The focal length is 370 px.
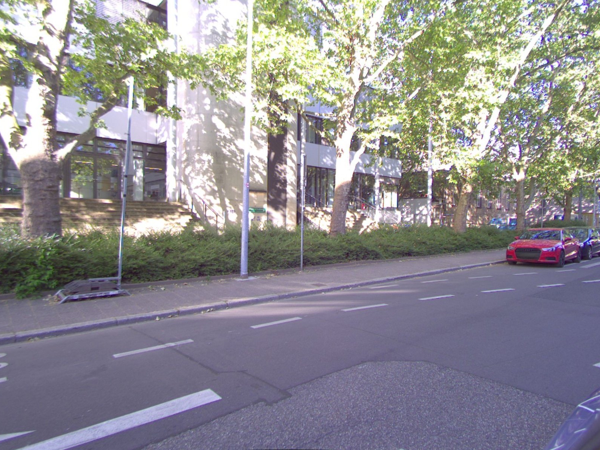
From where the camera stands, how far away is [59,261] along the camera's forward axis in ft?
22.5

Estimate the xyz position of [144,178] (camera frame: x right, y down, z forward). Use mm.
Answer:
(-8709, -2521, 20591)

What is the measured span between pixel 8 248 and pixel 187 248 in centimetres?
367

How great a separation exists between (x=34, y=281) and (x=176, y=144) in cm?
1214

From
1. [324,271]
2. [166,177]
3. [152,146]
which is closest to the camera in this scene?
[324,271]

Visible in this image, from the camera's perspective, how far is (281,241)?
36.8ft

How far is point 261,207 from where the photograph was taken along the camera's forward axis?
64.3 ft

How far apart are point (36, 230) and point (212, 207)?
1076 cm

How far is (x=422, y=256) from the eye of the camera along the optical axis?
1506cm

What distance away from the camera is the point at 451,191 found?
48147 millimetres

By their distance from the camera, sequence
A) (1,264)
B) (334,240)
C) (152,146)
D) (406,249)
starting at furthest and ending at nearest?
(152,146) → (406,249) → (334,240) → (1,264)

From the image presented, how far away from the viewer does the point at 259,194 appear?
1952cm

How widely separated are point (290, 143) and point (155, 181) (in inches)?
348

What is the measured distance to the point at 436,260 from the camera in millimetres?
14259

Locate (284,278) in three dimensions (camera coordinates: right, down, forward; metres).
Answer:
(-0.39, 1.29, 9.37)

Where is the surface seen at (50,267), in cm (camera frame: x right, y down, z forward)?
(-463, 76, 679)

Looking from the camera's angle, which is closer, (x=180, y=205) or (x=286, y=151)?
(x=180, y=205)

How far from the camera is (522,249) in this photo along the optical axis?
14168 mm

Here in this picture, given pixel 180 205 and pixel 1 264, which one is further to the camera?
pixel 180 205

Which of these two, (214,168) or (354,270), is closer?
(354,270)

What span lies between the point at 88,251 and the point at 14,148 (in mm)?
2385

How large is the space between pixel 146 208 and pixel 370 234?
31.4 ft

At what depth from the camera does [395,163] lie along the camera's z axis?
35.6 metres
